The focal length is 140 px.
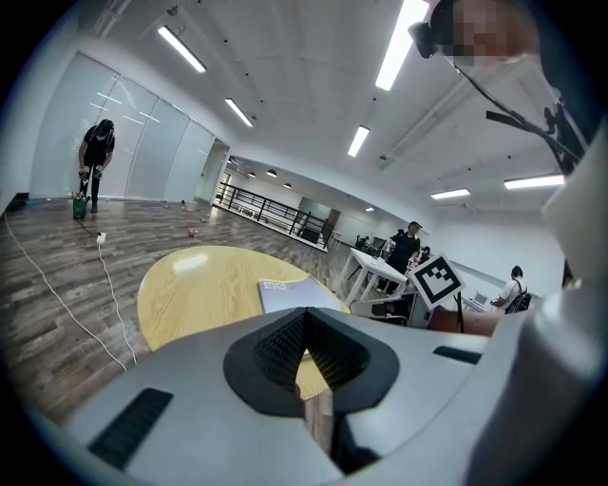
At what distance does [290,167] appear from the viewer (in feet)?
15.248

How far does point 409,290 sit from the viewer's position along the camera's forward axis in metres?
0.187

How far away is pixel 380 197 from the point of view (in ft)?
14.882

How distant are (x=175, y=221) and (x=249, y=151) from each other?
3867 mm

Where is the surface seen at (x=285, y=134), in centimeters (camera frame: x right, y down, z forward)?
(-69.9, -377.1, 438.4)

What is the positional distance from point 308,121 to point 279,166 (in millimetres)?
1747

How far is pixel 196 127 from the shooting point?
2.840 meters

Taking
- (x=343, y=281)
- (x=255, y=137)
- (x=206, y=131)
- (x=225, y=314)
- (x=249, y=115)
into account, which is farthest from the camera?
(x=255, y=137)

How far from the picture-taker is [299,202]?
5.631 m

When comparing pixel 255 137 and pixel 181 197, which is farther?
pixel 255 137

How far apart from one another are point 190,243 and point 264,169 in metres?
4.826

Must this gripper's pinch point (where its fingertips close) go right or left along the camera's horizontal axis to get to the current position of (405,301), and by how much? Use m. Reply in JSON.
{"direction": "right", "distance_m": 0.149}

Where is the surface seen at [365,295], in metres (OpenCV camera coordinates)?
(1.041, 0.956, 2.306)

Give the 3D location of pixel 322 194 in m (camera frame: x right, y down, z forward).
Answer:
(0.679, -1.848, 5.502)

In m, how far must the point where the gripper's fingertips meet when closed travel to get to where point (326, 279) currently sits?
2.606

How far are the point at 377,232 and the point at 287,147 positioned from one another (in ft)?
15.352

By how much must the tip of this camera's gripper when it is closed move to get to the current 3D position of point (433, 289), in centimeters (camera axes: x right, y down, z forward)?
(17.3, 1.6, 4.8)

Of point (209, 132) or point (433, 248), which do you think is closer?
point (209, 132)

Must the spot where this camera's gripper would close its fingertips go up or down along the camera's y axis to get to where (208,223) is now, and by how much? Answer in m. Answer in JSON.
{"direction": "up", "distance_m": 0.447}

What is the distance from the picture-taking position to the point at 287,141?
14.617 feet

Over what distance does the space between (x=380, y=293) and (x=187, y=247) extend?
3.766 meters

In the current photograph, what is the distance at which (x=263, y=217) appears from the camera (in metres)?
5.394

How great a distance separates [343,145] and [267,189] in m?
3.393

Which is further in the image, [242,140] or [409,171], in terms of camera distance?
[242,140]

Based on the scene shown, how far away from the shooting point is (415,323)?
159 mm

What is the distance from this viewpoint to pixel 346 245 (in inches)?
226.81

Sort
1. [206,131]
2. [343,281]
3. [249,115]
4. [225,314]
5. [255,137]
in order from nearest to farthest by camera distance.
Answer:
[225,314] < [343,281] < [206,131] < [249,115] < [255,137]
